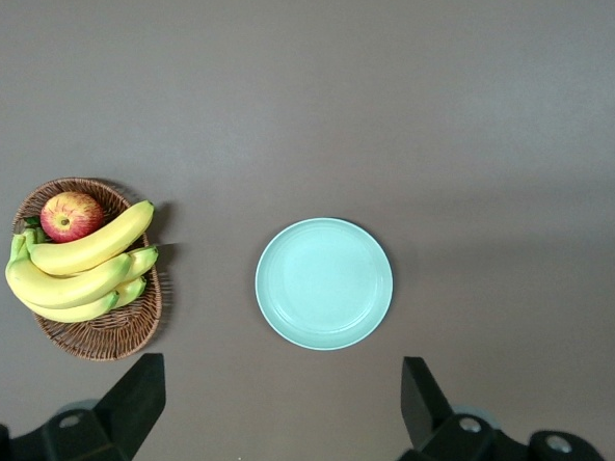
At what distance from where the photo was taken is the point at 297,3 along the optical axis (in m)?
0.547

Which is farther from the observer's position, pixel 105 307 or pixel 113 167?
pixel 113 167

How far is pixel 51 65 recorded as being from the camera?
0.578 metres

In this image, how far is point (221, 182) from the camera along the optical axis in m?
0.593

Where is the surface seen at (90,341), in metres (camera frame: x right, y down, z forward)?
(-0.337, 0.172, 0.625)

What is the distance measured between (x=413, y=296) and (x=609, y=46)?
43.1 cm

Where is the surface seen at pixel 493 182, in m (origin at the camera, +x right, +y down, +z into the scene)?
(0.267, -0.069, 0.571)

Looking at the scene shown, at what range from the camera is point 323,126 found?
57.2 cm

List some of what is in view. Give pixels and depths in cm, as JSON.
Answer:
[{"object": "mint-green plate", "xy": [324, 285], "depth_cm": 60.4}, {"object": "brown wicker basket", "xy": [99, 337], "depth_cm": 62.6}]

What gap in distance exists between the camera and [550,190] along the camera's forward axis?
0.569 metres

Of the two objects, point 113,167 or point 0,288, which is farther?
point 0,288

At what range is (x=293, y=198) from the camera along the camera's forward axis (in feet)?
1.939

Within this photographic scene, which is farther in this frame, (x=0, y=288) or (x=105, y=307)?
(x=0, y=288)

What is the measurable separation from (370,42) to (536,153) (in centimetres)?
28.1

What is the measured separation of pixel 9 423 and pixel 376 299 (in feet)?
2.120

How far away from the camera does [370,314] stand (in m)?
0.596

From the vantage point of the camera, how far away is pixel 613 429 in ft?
2.021

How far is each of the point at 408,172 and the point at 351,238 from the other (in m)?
0.125
